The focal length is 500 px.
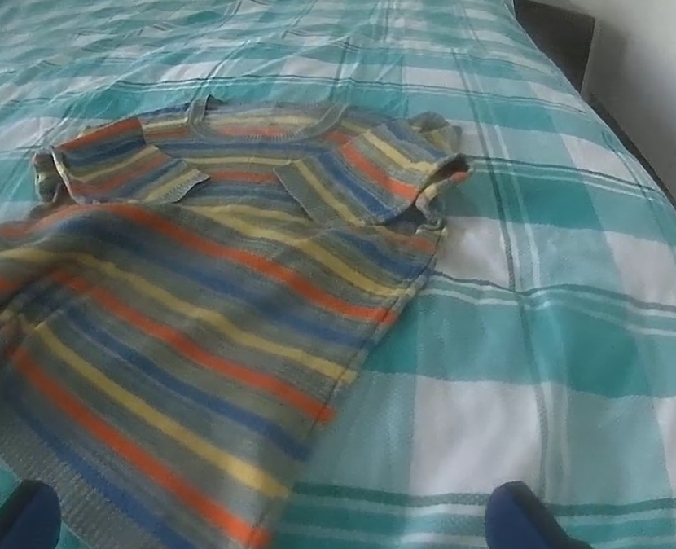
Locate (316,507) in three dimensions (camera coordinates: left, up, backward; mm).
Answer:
(9, -115, -229)

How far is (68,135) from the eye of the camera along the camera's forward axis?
52.0cm

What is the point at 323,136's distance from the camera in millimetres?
490

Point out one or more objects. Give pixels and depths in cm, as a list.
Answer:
- striped shirt [182, 302]: 32.0 cm

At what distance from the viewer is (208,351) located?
0.292 meters

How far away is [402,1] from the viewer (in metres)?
1.035

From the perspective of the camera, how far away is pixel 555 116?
550 mm

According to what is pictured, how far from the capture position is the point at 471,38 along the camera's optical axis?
0.830 meters

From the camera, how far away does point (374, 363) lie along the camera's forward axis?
291 mm

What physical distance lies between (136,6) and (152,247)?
110.0 cm

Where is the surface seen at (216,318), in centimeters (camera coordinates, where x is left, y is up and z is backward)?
(7.6, -2.7, -30.8)

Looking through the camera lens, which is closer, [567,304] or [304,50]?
[567,304]

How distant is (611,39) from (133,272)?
196.6 centimetres

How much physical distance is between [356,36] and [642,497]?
2.508 ft

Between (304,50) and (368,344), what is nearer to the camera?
(368,344)

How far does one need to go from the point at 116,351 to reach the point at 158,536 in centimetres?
12.2

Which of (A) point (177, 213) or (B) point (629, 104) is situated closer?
(A) point (177, 213)

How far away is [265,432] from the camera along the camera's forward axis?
0.249 meters
